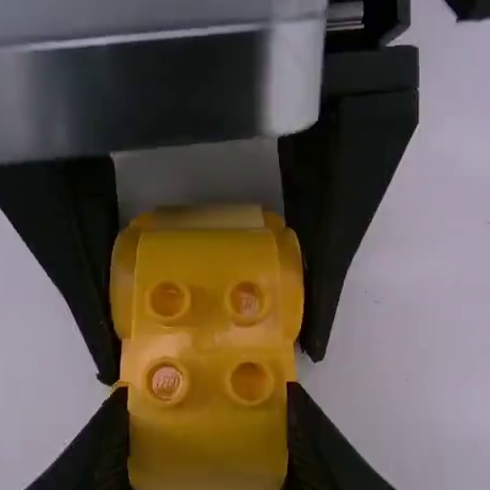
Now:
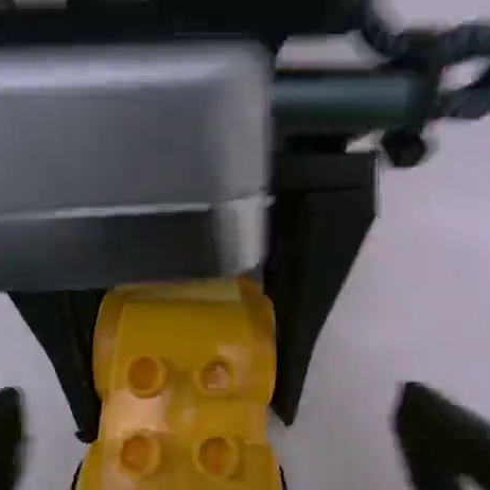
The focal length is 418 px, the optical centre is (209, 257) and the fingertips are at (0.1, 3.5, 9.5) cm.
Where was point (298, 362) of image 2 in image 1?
[328, 291]
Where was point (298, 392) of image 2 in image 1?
[329, 323]
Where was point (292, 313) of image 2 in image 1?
[319, 242]
